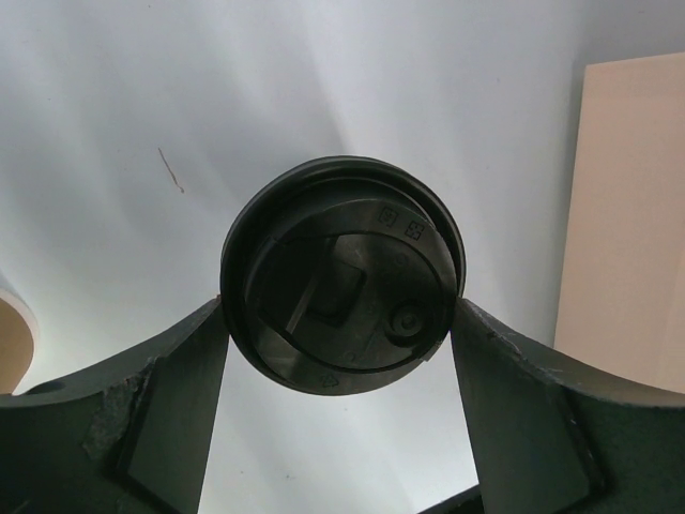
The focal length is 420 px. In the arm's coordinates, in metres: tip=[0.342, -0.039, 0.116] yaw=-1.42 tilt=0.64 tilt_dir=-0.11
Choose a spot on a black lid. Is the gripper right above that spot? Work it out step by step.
Black lid: pixel (344, 256)
Where the gripper would land: (340, 310)
Gap right in the image ≈ -0.002 m
Gap up in the image ≈ 0.025 m
Image right, in the arm's axes = (cos(yaw), sin(yaw)) = (cos(-1.42), sin(-1.42)) = (0.150, -0.989)
Image up, in the arm's axes = (-sin(yaw), cos(yaw)) = (0.989, 0.150)
Move = gap right · image right + gap up · image up = -0.002 · (0.150, -0.989) + 0.025 · (0.989, 0.150) = (0.024, 0.006) m
New position = tip + move = (0.342, -0.039) + (0.024, 0.006) = (0.366, -0.033) m
Distance to move = √(0.024² + 0.006²) = 0.025 m
Lined up (within 0.02 m)? 0.025 ≥ 0.02, so no
